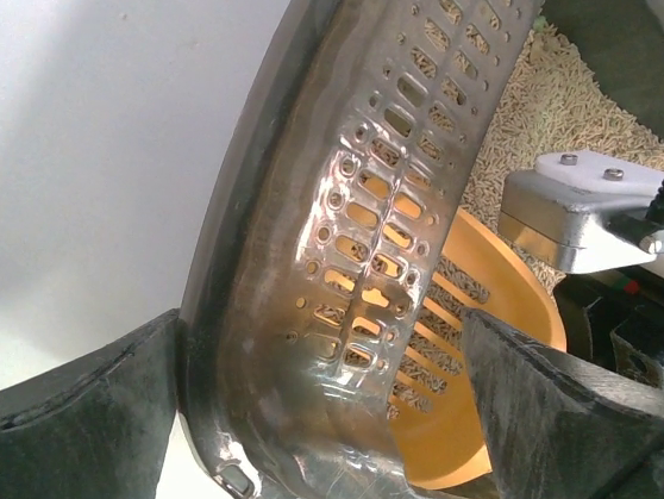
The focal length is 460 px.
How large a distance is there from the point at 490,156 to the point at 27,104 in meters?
0.200

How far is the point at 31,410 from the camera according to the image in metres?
0.073

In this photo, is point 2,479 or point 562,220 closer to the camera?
point 2,479

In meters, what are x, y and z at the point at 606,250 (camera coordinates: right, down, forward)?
(0.087, 0.000, 0.147)

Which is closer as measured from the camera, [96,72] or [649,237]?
[649,237]

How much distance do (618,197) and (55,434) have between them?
16.0cm

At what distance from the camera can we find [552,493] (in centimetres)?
8.9

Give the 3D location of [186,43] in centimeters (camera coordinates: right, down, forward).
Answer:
(-5.4, -7.6, 17.3)

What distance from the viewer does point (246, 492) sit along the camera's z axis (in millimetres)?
120

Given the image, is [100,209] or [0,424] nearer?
[0,424]

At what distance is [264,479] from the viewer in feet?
0.397

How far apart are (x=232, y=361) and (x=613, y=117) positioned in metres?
0.281

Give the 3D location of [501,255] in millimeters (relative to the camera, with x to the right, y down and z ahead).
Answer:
(63, 2, 172)

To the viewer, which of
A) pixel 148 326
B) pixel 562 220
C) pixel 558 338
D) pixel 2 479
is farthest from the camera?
pixel 558 338

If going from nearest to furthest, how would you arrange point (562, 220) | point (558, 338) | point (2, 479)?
point (2, 479) < point (562, 220) < point (558, 338)

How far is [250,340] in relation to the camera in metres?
0.119

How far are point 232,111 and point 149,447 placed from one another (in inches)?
4.97

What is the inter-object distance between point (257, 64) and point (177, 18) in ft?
0.109

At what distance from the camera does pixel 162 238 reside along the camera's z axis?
0.177 metres

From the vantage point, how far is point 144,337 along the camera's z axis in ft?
0.383

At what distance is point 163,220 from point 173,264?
0.058 feet

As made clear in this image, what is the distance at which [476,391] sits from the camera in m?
0.135

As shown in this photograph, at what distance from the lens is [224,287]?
0.114 meters
